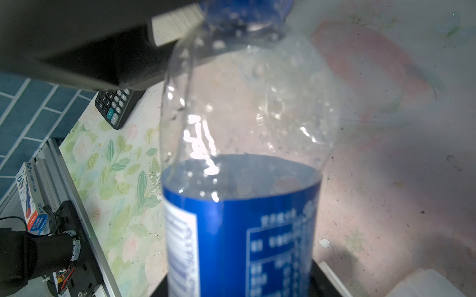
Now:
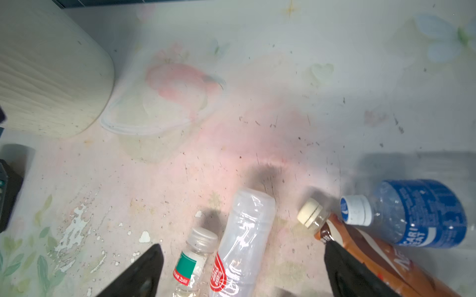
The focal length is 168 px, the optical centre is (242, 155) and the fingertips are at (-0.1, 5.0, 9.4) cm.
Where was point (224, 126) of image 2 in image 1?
[415, 155]
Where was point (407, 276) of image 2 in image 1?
out of view
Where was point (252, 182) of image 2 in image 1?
[428, 256]
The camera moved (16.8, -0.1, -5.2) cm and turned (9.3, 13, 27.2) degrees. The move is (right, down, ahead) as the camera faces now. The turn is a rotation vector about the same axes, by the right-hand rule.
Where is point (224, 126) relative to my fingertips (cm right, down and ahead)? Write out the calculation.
Match in image 1: (415, 155)
Lens distortion: small
Corrected for the turn = (415, 155) rotated by (-9.3, -13, -27.2) degrees = (340, 122)
Shift in x = 340 - 224 = 116 px
Pixels from centre = 340 - 242 = 98 px
Depth = (focal length * move right - pixels from centre * move ahead) / shift = (168 * 16.8 - 98 * (-5.2)) / 116 = (2822.4 - (-509.6)) / 116 = 3332 / 116 = 28.7 cm
Right of the camera ~ -3.0 cm
Down from the camera ~ -4.6 cm
From the fingertips = (right, down, depth) - fingertips = (-3.0, -4.6, 28.7) - (-0.1, 5.0, 9.4) = (-2.9, -9.6, 19.3) cm
Would closing now pinch that exact spot? no
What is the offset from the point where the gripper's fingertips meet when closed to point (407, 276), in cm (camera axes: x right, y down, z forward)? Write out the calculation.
Match in image 1: out of view, so can't triangulate
Depth ~ 15.6 cm
Right of the camera ~ 15.5 cm
Down from the camera ~ 10.6 cm
From the fingertips = (right, down, depth) - fingertips = (15.5, 10.6, 15.6) - (-0.1, 5.0, 9.4) = (15.6, 5.6, 6.2) cm
Would closing now pinch that exact spot? no
